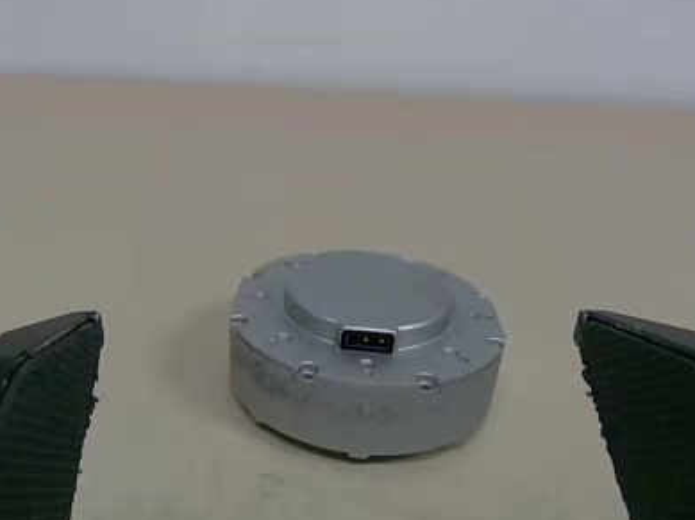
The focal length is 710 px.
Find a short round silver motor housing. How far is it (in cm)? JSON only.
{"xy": [365, 354], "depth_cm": 20.6}
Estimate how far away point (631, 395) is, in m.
0.09
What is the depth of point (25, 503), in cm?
7.2
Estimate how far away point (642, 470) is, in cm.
8.5
